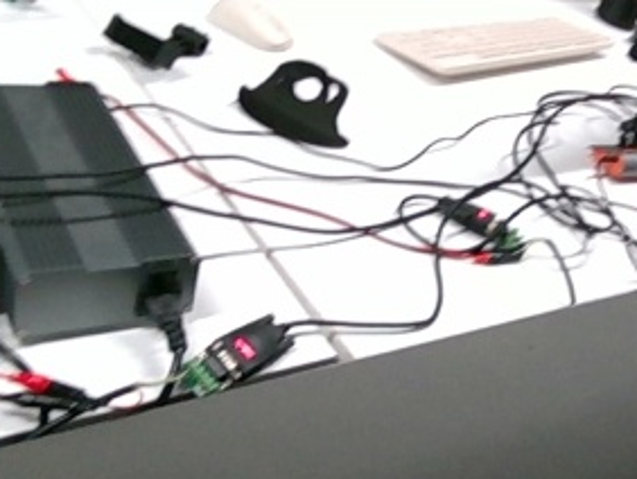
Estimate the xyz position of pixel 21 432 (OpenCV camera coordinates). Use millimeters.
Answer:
(-173, 115, 550)

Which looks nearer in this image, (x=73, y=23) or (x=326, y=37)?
(x=73, y=23)

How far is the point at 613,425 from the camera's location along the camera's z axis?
655 millimetres

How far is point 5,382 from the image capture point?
577mm

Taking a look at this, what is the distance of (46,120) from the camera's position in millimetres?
726

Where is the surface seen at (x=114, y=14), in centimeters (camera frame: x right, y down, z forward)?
(-20.1, -22.6, 95.5)

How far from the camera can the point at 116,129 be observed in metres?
0.74

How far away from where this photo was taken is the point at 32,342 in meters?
0.61

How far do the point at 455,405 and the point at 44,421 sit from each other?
276 mm

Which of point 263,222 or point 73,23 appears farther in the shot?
point 73,23

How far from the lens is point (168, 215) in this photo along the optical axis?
661mm

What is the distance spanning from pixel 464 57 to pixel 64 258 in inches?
28.03

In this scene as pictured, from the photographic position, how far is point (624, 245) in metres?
0.90

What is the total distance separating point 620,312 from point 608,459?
0.654 feet

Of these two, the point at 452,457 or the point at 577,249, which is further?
the point at 577,249

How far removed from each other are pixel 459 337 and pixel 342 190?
217mm

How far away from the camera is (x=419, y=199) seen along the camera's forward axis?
0.88 metres

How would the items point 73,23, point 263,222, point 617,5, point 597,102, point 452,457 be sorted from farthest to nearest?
1. point 617,5
2. point 597,102
3. point 73,23
4. point 263,222
5. point 452,457

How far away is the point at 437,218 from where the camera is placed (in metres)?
0.85

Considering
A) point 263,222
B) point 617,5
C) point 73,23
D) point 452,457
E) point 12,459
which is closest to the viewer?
point 12,459

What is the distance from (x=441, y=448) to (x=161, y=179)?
1.160 ft

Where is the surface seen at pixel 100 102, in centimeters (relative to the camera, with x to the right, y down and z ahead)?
(-17.3, -11.0, 76.7)

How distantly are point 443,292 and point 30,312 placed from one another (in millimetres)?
333
